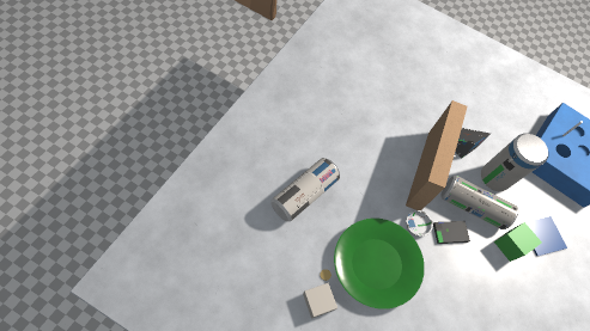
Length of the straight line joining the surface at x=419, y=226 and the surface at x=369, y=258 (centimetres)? 12
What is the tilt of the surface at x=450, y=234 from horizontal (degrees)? 0
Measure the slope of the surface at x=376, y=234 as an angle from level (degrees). 23
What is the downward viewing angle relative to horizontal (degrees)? 61
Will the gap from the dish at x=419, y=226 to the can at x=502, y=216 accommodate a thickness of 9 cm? No.
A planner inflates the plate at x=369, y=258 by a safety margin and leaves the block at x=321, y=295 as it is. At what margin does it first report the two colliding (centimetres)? 2
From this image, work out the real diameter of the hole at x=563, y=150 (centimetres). 3
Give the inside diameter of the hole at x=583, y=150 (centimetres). 3
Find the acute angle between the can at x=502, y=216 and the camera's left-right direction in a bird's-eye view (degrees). 28
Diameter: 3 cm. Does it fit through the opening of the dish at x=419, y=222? Yes.
